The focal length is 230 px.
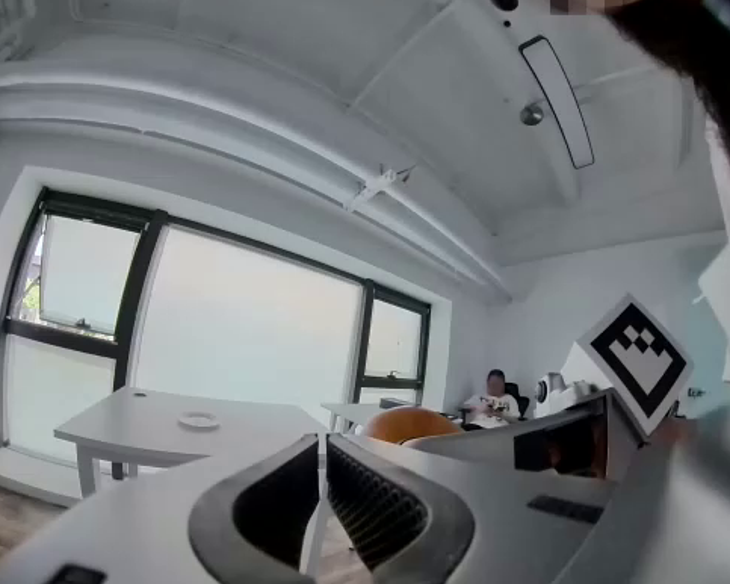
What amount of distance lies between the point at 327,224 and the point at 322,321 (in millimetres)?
700

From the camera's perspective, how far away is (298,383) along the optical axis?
147.4cm

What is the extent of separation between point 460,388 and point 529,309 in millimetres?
1216

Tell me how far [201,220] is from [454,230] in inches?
63.23

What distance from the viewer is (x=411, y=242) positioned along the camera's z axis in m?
1.744

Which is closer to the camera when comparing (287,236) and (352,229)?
(287,236)

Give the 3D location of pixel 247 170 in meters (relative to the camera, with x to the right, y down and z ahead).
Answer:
(-0.617, -0.689, 1.088)

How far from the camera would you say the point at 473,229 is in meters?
2.709

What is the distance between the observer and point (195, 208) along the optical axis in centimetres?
101.6

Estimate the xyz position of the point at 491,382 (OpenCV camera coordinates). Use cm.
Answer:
(125.0, 82.8, 201.2)

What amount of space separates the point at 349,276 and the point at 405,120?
1.494 metres

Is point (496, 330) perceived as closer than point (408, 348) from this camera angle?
No

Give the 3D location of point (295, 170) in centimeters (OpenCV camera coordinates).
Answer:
(-33.1, -62.7, 106.8)

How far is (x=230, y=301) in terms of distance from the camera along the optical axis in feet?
4.205

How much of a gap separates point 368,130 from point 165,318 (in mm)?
2079

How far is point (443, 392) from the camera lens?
199.4 centimetres

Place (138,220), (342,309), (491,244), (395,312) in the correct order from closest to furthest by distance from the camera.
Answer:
(138,220), (342,309), (395,312), (491,244)

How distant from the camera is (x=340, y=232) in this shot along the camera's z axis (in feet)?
4.934

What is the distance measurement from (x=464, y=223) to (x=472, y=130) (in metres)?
0.993

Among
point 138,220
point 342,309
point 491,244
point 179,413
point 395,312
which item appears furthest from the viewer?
point 491,244

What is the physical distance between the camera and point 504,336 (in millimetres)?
2549

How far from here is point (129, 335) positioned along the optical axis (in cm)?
81.6

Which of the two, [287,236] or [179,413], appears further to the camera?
[287,236]
